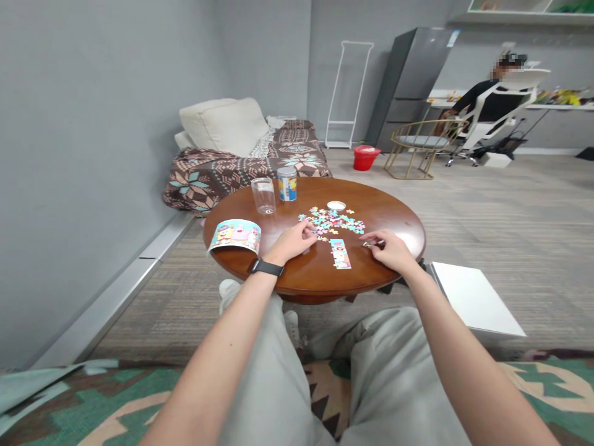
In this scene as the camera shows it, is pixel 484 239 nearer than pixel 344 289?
No

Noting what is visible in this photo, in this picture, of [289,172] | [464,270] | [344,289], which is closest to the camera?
[344,289]

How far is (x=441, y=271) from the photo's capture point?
34.28 inches

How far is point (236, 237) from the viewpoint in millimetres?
398

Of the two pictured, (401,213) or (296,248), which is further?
(401,213)

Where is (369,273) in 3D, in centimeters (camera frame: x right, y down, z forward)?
(14.2, 13.1, 37.3)

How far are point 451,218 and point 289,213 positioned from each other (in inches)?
60.65

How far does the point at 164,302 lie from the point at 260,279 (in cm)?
85.5

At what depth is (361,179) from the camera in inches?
82.11

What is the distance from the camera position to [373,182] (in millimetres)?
2061

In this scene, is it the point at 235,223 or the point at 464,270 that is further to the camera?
the point at 464,270

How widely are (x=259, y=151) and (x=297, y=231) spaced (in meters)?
1.506

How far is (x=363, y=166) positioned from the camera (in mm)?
2219

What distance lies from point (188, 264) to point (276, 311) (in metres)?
0.882

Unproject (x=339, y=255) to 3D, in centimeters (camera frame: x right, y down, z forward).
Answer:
(9.1, 9.2, 41.1)

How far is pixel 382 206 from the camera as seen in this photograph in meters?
0.582

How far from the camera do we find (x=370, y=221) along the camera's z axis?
51.9 cm

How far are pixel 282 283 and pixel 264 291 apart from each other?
0.062 meters

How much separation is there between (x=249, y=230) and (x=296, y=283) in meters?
0.179

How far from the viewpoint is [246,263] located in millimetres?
388

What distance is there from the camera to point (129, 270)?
98.2cm

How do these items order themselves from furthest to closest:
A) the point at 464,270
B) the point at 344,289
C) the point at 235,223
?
1. the point at 464,270
2. the point at 235,223
3. the point at 344,289

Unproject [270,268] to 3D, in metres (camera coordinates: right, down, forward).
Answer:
(-0.047, 0.107, 0.340)
